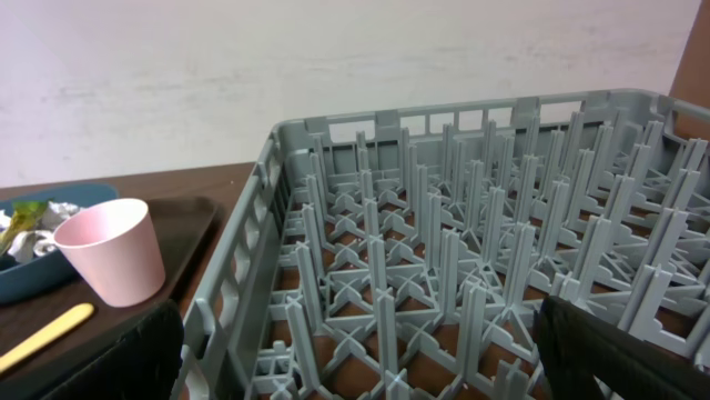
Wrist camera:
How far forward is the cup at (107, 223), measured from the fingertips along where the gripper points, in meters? 0.232 m
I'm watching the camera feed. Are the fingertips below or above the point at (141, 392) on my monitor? above
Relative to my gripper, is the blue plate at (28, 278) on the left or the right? left
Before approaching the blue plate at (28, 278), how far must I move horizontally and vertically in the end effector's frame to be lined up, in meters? left: 0.313 m, down: 0.141 m
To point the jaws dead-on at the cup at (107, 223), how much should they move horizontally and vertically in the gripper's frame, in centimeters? left: 23.9 cm, down: 9.5 cm
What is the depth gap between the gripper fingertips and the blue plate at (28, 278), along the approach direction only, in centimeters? 20.6 cm
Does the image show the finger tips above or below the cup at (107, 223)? below
